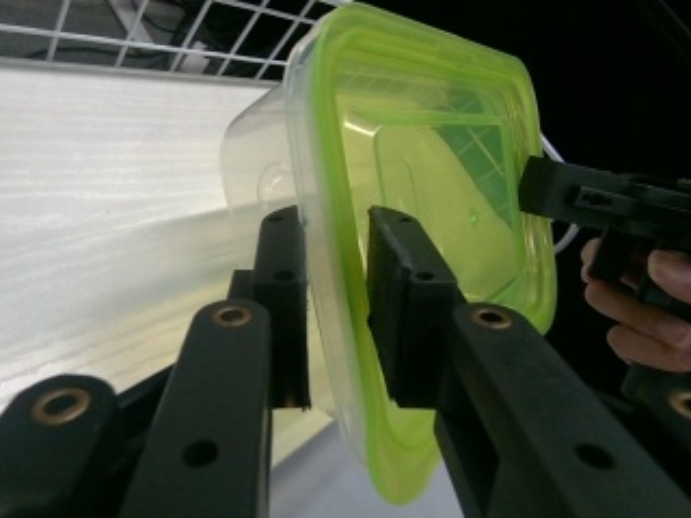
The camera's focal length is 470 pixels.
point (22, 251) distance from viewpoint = 28.2 centimetres
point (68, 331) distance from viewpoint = 28.2 centimetres
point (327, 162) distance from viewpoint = 10.9 centimetres
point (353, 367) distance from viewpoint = 11.2 centimetres
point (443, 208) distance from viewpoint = 20.8 centimetres
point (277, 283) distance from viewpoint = 8.1 centimetres
